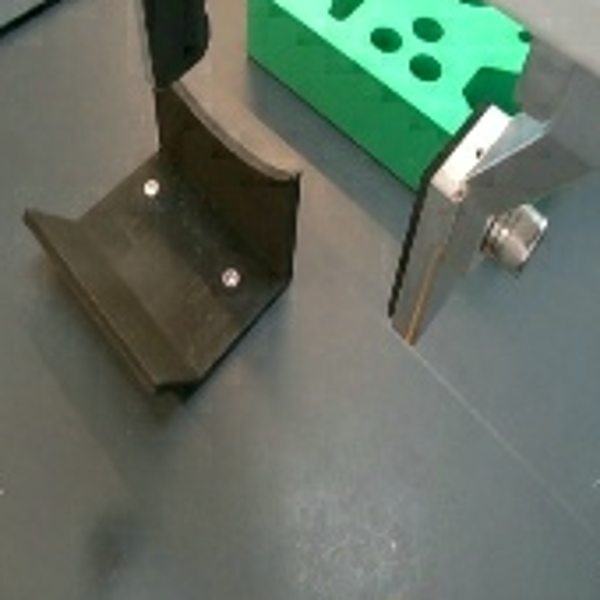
In camera coordinates, the fixture at column 174, row 262 has a depth of 33 cm.
The distance from the camera to the spot at column 44, row 202 comes out to 35 cm.
The distance between the lens and the spot at column 61, row 594 is 26 cm.
